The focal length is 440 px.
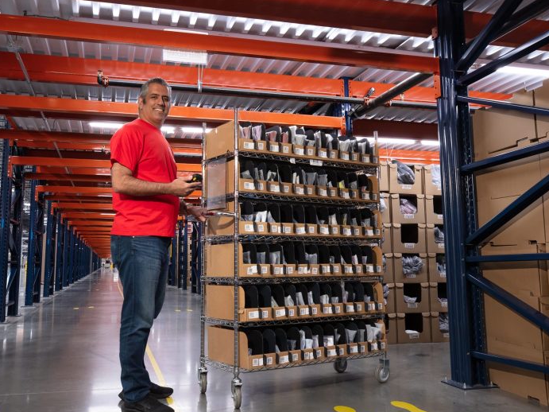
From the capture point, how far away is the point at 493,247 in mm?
4705

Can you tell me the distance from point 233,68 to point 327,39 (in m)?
1.76

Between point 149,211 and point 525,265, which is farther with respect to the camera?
point 525,265

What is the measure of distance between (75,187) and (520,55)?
12.6m

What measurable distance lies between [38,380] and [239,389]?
2.36 meters

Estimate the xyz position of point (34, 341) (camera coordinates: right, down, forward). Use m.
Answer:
(-3.87, 2.19, 6.76)

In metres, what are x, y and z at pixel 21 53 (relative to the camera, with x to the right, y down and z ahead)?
(-3.66, -2.20, 6.10)

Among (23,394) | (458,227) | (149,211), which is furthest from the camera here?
(458,227)

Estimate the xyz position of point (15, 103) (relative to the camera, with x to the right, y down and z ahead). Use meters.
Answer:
(-3.81, -1.51, 6.18)

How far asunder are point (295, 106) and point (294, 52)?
402 centimetres

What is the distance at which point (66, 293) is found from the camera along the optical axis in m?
18.0

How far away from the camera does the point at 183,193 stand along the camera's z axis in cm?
316

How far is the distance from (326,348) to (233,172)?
1.96 meters

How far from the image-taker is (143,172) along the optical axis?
3287mm

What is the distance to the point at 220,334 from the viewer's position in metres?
4.11

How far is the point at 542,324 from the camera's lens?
3.98m

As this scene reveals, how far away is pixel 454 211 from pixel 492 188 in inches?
17.2

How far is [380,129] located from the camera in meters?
9.48

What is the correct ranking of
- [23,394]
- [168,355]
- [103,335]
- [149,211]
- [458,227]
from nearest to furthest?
[149,211] < [23,394] < [458,227] < [168,355] < [103,335]

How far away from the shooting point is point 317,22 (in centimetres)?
472

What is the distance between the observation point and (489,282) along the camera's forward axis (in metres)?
4.58

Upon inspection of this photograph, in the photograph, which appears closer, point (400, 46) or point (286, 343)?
point (286, 343)

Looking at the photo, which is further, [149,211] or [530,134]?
[530,134]
